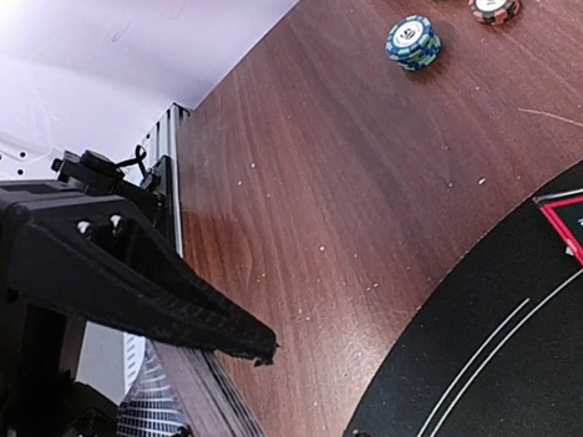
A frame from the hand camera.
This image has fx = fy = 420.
what depth is pixel (218, 16) at
(Unit: m)
0.538
Estimate the distance from the camera to pixel (23, 186). (Unit: m)
0.121
From the camera, how far is pixel (483, 24) (m)?
0.276
Relative to the camera, is pixel (133, 178) nearer than pixel (64, 239)?
no
How far off is pixel (461, 304) from whoever took this picture (m)?
0.219
Estimate how far pixel (133, 178) lies from pixel (64, 239) in the physical scene. (Unit: m)
0.519
